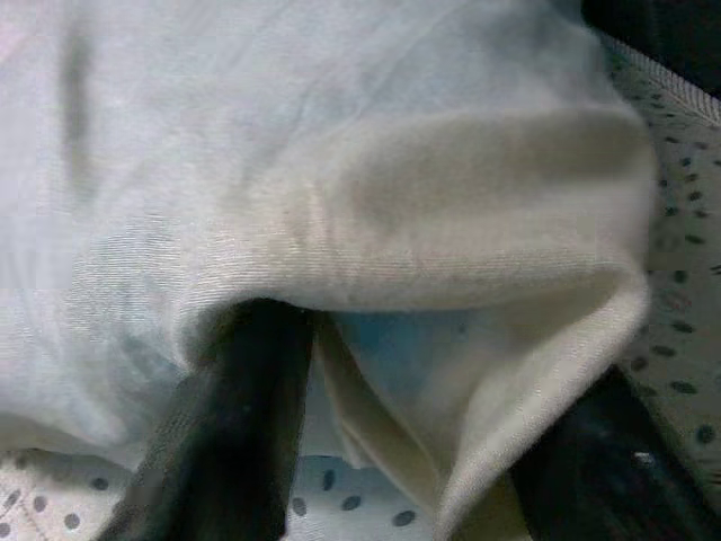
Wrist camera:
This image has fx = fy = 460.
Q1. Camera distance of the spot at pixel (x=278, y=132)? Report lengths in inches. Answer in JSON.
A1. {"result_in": 3.5}

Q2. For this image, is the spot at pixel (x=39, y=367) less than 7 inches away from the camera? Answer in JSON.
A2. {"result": true}

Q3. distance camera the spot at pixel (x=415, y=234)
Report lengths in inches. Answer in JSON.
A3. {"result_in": 2.7}

